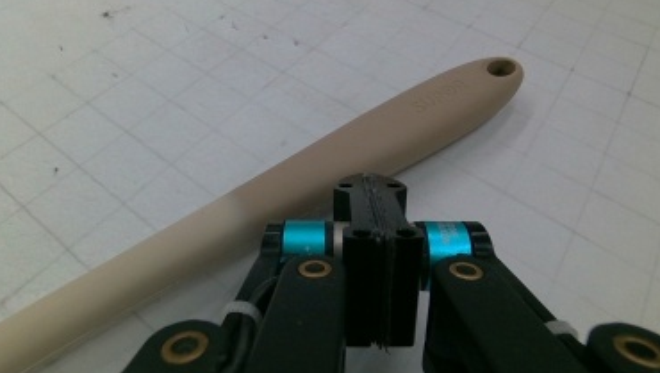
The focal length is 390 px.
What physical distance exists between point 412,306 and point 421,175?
0.07m

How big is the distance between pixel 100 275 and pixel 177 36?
0.12 metres

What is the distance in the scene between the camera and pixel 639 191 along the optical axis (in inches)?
5.26

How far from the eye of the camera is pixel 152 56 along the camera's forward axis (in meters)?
0.16

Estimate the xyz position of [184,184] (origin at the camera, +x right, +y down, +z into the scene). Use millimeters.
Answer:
(-48, -1, 128)

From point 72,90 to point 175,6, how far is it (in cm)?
6.4

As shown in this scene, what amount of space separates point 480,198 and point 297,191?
0.218ft

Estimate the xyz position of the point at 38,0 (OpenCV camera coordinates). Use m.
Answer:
(-0.138, -0.088, 0.182)

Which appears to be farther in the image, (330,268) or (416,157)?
(416,157)

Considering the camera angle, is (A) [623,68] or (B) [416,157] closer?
(B) [416,157]

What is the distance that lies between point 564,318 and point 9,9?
9.99 inches

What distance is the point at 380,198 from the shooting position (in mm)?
86

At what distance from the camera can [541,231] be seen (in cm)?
12.3

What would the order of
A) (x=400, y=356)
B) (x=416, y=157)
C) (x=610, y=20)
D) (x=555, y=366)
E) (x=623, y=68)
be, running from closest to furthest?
(x=555, y=366) → (x=400, y=356) → (x=416, y=157) → (x=623, y=68) → (x=610, y=20)

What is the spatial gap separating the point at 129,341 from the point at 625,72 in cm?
21.5

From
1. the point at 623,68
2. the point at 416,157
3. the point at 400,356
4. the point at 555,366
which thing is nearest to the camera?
the point at 555,366

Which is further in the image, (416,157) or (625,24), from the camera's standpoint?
(625,24)

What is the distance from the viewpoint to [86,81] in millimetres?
153

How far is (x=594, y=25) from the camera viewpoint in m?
0.19

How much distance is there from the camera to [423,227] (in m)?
0.08

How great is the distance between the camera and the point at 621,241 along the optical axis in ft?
0.40

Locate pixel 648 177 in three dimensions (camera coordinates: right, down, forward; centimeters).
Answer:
(11.3, -0.3, 13.7)

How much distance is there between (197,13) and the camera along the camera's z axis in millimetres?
181
